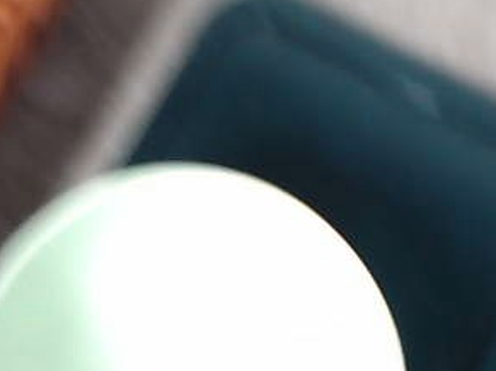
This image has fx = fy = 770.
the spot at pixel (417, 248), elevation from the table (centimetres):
0.0
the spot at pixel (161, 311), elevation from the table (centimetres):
2.5
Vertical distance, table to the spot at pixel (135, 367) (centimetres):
1.7
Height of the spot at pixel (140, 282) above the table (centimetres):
3.6
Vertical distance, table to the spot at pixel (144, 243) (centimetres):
4.7
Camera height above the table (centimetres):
28.1
